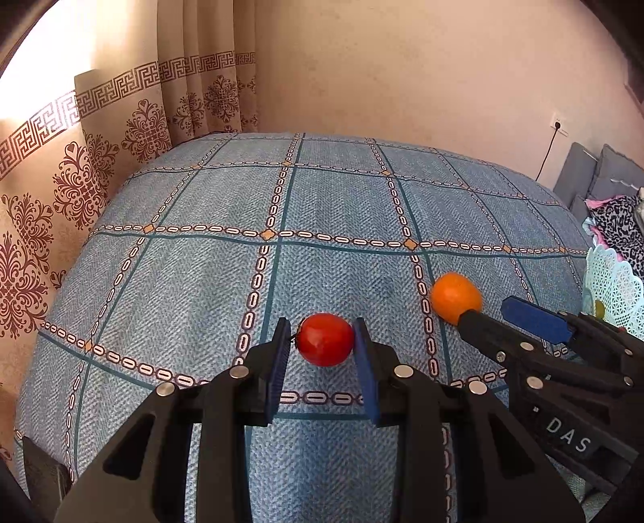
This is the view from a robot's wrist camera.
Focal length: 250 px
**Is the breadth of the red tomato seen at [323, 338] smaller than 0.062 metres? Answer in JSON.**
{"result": true}

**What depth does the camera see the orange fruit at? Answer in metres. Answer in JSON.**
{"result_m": 0.151}

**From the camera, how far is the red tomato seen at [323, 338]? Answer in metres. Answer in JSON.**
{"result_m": 0.108}

